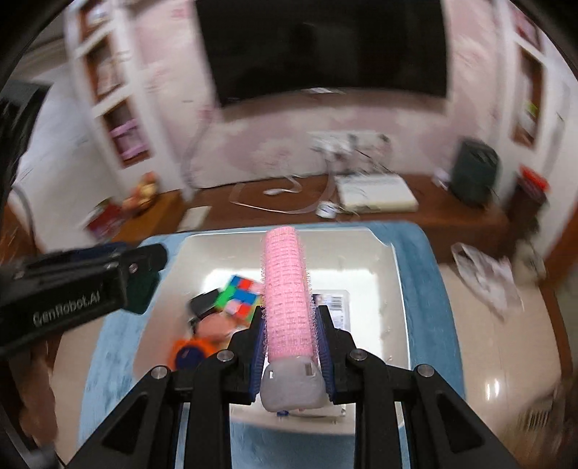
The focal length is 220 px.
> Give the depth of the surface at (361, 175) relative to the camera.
around 1046 mm
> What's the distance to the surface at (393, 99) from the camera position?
around 828 mm
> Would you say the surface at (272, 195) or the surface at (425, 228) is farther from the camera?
the surface at (272, 195)
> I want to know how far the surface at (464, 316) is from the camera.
around 815 mm
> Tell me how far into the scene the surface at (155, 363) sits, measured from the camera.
around 230 mm
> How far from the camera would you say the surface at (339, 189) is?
around 963 mm
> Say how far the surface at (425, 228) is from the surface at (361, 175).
around 407 mm
